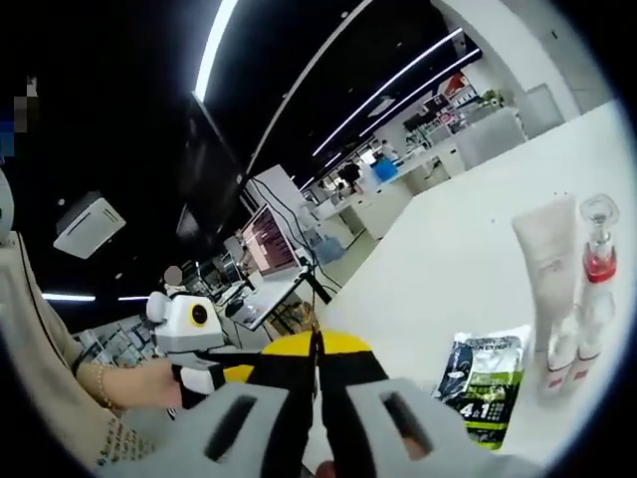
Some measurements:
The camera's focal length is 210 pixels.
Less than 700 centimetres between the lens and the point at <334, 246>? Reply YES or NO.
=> YES
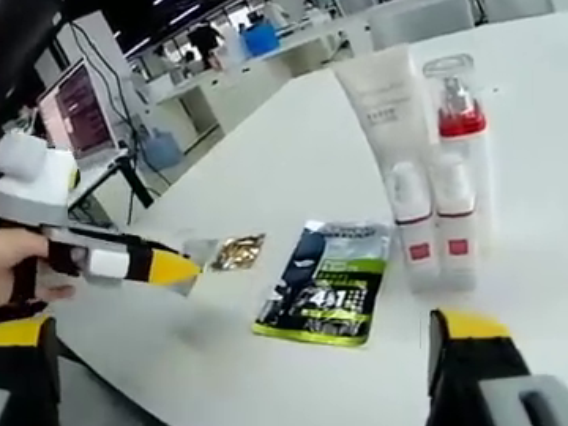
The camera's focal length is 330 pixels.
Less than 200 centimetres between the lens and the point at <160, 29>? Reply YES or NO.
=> NO
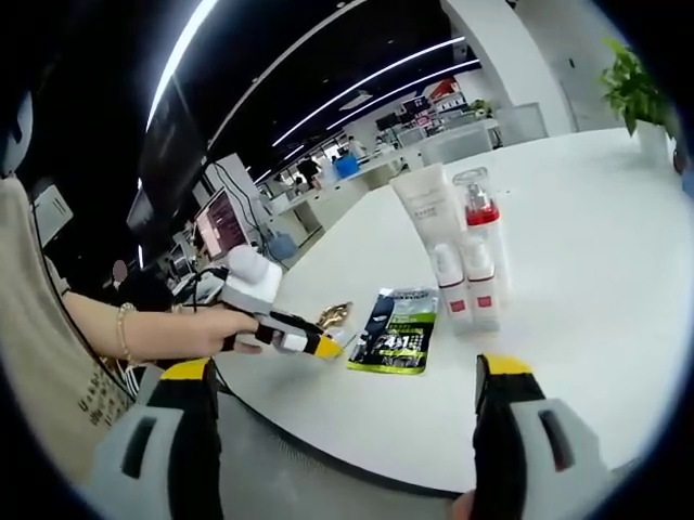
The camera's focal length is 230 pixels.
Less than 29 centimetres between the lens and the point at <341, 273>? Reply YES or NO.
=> NO
